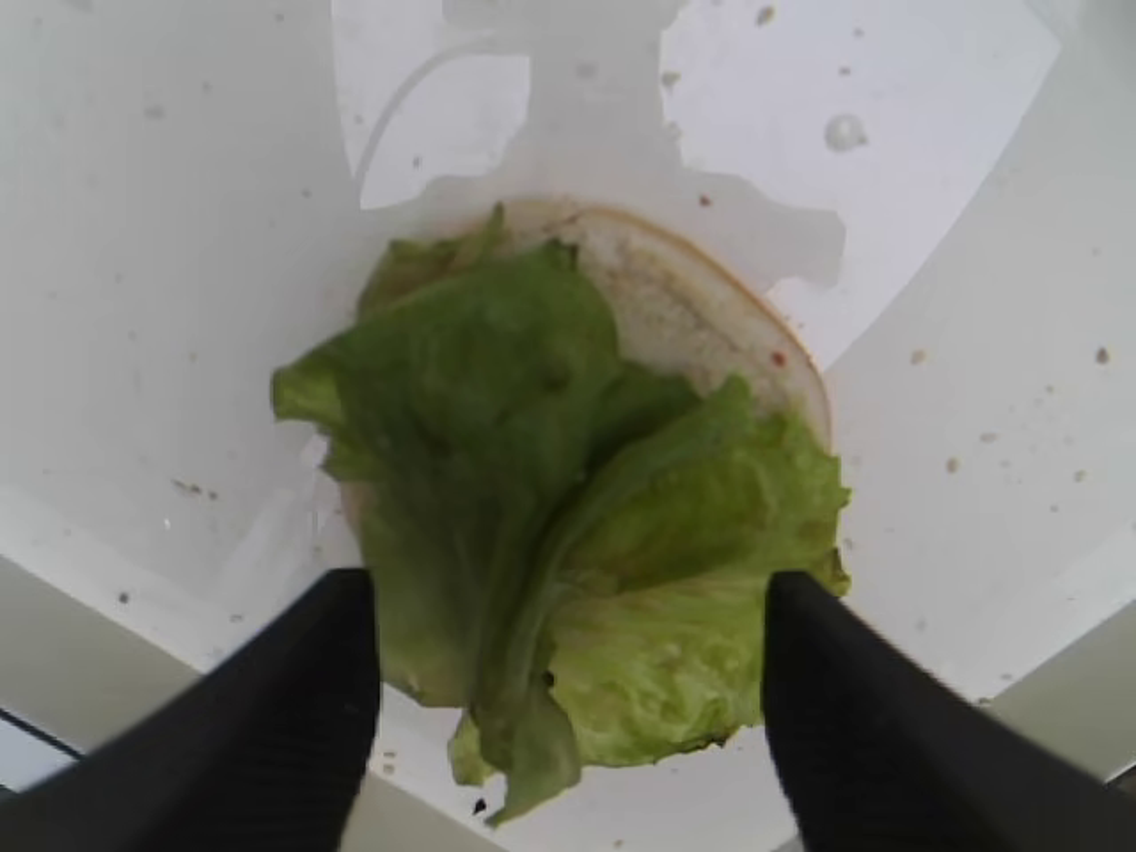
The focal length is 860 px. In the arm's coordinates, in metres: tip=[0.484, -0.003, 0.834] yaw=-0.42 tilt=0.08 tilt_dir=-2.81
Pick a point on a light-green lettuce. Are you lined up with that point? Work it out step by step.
Light-green lettuce: pixel (568, 535)
Spot straight below the gripper: (577, 567)
Offset right in the picture: about -0.001 m
Offset up in the picture: about 0.006 m
Picture right, in the arm's axes = (cos(yaw), sin(yaw)) = (cos(-0.42), sin(-0.42)) = (0.913, -0.408)
Picture up, in the arm's axes = (-sin(yaw), cos(yaw)) = (0.408, 0.913)
Move = offset right * picture right + offset up * picture up = -0.001 * (0.913, -0.408) + 0.006 * (0.408, 0.913) = (0.002, 0.006) m
Goal = tip + move = (0.484, -0.003) + (0.002, 0.006) = (0.486, 0.003) m
Length of the move = sqrt(0.002^2 + 0.006^2) = 0.006 m
Lined up (within 0.02 m)? 0.006 < 0.02, so yes
